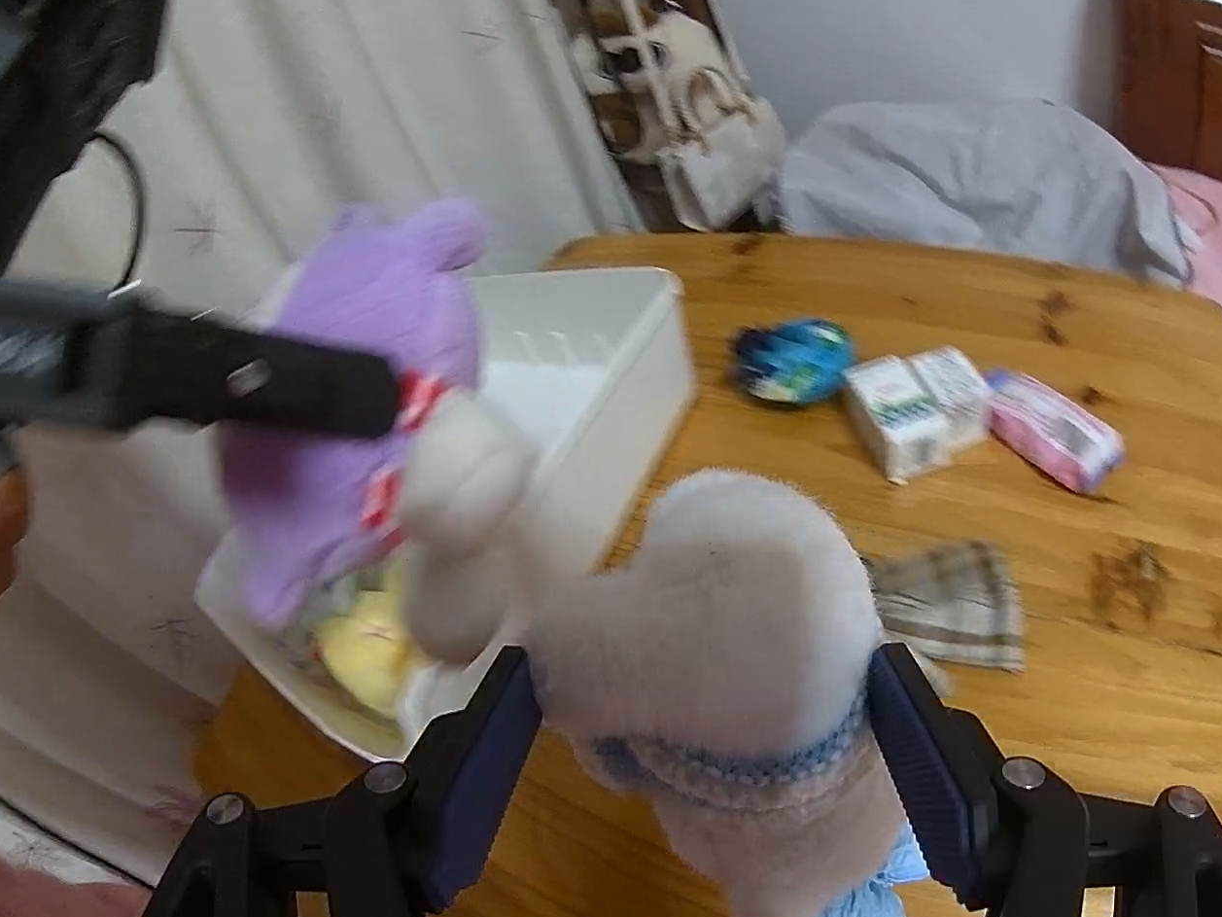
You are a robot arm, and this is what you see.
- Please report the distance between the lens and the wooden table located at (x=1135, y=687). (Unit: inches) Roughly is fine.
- ~8 inches.
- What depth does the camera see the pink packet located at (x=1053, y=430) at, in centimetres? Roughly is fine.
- ~29 centimetres.
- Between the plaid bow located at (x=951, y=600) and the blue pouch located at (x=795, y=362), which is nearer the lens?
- The plaid bow.
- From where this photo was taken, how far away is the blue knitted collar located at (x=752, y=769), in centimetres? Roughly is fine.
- ~10 centimetres.
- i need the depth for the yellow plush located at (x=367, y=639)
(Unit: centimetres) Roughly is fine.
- ~26 centimetres.
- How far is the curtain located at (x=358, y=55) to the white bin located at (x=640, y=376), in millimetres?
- ~420 millimetres.
